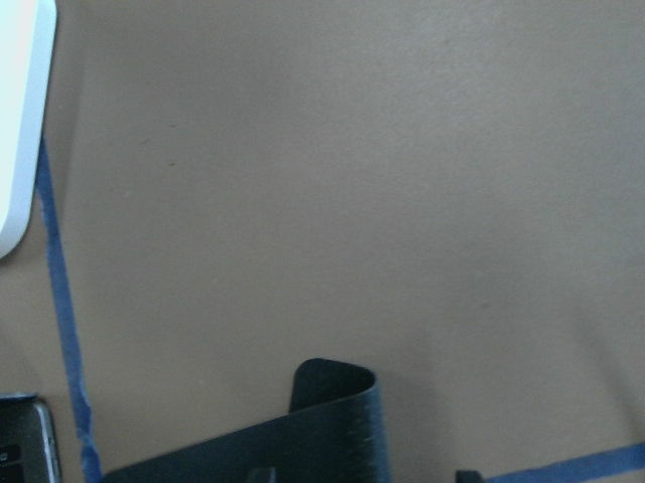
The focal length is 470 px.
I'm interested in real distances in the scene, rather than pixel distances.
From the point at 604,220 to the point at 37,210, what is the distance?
279 millimetres

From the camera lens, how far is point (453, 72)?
0.223 m

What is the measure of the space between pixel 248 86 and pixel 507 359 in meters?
0.180

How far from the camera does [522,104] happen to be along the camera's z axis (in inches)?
8.48

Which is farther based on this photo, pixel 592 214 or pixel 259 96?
pixel 259 96

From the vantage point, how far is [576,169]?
208 mm

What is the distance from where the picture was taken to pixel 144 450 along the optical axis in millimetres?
222

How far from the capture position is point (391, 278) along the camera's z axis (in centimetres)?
21.4

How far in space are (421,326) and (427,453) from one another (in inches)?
2.13

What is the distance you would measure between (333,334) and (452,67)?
5.47 inches

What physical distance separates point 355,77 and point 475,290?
0.385 ft

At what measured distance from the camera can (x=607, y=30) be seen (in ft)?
0.702

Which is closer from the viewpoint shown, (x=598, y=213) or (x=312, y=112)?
(x=598, y=213)

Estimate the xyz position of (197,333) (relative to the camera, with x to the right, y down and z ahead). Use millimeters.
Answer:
(-61, 45, 226)

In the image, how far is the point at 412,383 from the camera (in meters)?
0.206

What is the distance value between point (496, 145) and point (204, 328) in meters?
0.163

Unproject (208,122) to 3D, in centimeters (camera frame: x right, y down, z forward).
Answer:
(-6.0, -6.1, 24.0)

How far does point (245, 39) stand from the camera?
0.799ft

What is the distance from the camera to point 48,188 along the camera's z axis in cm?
25.0

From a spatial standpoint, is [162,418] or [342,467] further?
[162,418]

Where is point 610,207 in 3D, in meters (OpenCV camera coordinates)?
(0.125, -0.014, 0.203)
